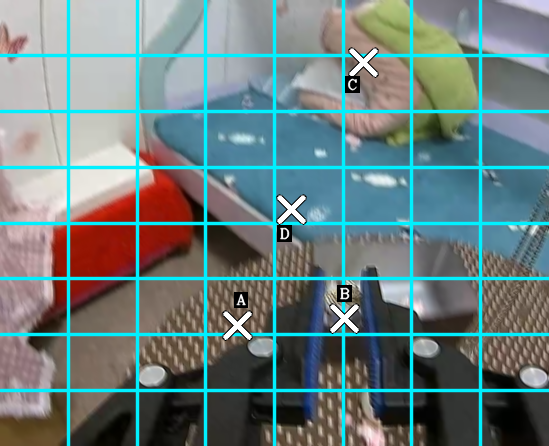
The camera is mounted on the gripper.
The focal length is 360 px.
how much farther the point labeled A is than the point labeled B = 227 millimeters.
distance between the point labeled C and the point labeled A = 1169 millimeters.
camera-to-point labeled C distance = 1214 millimeters.
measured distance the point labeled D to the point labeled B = 851 millimeters.
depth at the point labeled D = 968 millimeters.
